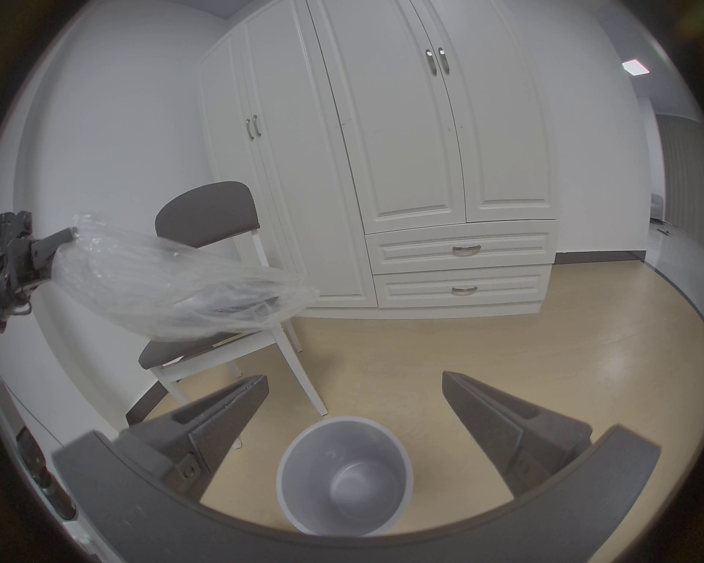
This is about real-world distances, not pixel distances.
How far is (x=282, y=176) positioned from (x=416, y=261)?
68.5cm

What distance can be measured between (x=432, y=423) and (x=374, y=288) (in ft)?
1.931

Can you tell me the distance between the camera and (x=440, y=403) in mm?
502

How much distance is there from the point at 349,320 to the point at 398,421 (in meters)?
0.593

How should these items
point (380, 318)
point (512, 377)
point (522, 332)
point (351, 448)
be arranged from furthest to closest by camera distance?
point (380, 318), point (522, 332), point (512, 377), point (351, 448)

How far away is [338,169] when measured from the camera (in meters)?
0.674

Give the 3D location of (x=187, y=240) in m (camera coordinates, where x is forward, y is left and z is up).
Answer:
(0.527, 0.575, 0.146)

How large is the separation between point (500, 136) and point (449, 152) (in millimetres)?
197

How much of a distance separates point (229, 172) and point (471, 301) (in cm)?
134.6

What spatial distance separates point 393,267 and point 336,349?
44.8 centimetres

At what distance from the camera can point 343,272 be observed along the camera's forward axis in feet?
2.931

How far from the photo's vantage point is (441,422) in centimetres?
44.7

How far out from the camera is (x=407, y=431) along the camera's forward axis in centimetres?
45.1

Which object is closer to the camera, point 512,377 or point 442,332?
point 512,377

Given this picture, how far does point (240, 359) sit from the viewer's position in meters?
0.892

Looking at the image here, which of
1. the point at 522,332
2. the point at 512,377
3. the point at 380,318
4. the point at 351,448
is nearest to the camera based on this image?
the point at 351,448

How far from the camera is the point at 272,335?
40.7 cm

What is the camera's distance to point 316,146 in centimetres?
64.9

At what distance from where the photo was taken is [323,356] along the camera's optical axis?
81.5 centimetres

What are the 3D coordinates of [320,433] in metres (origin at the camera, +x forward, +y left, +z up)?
(0.313, 0.062, -0.300)

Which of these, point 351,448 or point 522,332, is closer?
point 351,448

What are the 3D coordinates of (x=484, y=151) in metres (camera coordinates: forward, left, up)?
(0.489, -0.450, 0.444)
